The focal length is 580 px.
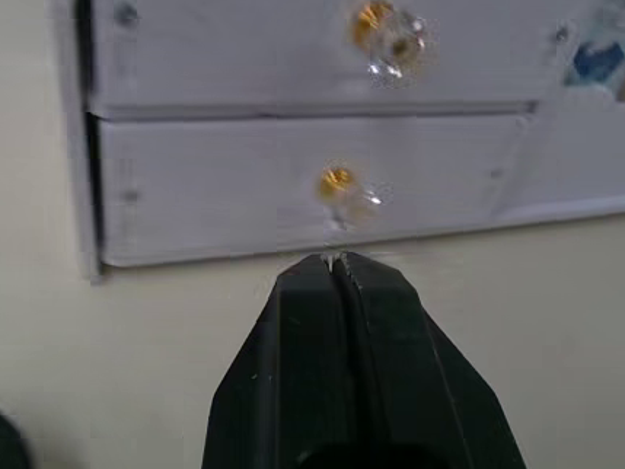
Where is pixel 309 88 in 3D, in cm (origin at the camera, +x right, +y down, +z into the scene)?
(-0.1, -4.3, 16.6)

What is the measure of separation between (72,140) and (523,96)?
0.487 ft

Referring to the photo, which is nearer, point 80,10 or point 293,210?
point 80,10

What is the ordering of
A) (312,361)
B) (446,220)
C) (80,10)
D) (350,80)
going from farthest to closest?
(446,220)
(350,80)
(80,10)
(312,361)

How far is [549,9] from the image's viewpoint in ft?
0.589

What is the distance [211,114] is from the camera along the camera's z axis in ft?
0.526

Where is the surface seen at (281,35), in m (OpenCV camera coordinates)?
(-0.008, -0.054, 0.153)

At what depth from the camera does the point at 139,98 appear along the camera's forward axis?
15.0 cm

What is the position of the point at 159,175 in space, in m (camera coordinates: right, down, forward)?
(-0.046, -0.018, 0.167)

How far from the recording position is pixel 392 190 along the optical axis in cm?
20.5

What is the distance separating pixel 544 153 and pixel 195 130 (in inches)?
5.64

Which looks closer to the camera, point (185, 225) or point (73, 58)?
point (73, 58)

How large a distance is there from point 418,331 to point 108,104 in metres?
0.112

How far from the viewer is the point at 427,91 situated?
0.182 m

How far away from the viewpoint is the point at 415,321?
73 mm

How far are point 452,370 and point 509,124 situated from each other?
15.7cm

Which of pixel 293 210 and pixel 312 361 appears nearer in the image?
pixel 312 361

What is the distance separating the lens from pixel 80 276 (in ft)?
0.616

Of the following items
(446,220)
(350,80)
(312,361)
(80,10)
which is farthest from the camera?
(446,220)

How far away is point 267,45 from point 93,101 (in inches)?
1.92

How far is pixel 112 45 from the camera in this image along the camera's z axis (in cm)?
13.9

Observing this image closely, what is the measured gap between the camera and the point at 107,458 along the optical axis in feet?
0.457

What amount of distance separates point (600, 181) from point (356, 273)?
0.211 meters
